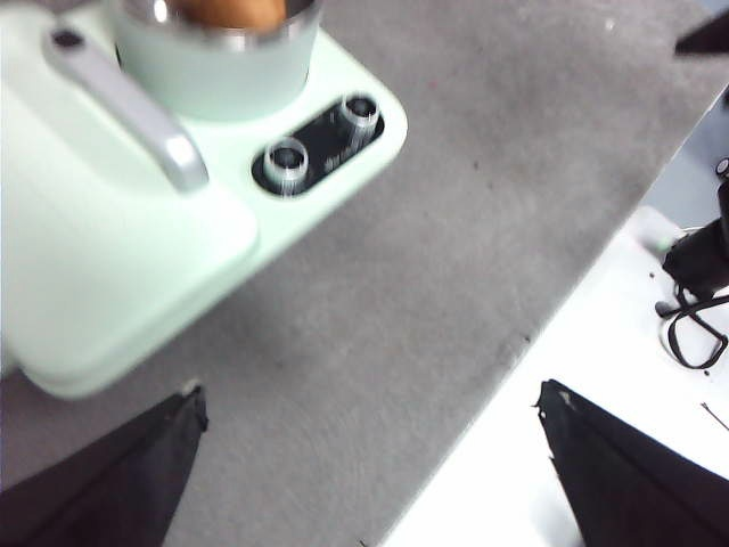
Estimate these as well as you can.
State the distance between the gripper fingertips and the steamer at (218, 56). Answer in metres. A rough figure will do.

About 0.30 metres from the steamer at (218, 56).

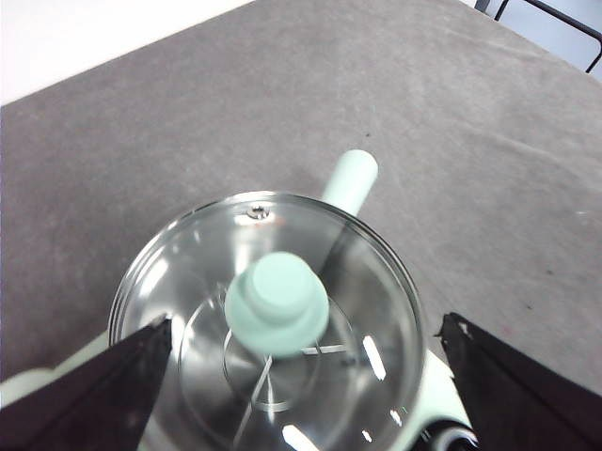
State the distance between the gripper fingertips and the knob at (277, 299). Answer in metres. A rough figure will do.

About 0.06 metres from the knob at (277, 299).

